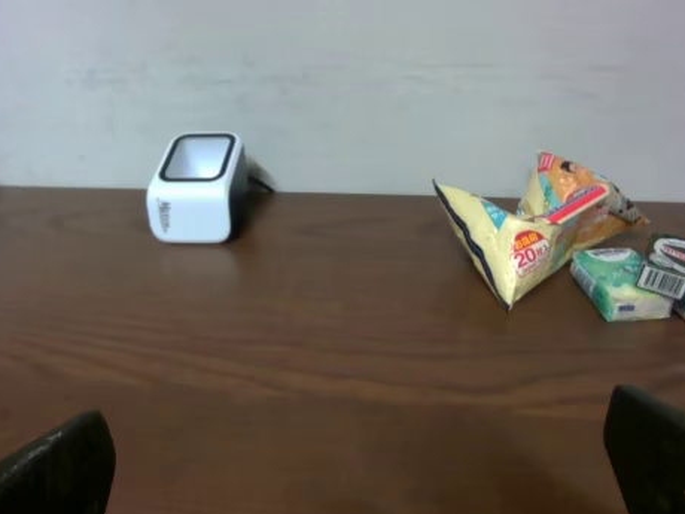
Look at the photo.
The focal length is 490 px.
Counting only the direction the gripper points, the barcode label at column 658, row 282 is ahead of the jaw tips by 262 mm.
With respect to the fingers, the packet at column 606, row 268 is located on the right.
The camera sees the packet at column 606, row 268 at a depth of 407 mm.
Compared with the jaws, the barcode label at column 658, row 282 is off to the right.
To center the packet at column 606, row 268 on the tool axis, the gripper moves 219 mm to the right and 100 mm down.
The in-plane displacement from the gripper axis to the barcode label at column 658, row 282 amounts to 240 mm to the right and 94 mm down.
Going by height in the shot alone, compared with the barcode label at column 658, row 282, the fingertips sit lower.
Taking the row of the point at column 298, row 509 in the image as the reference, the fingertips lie above it.
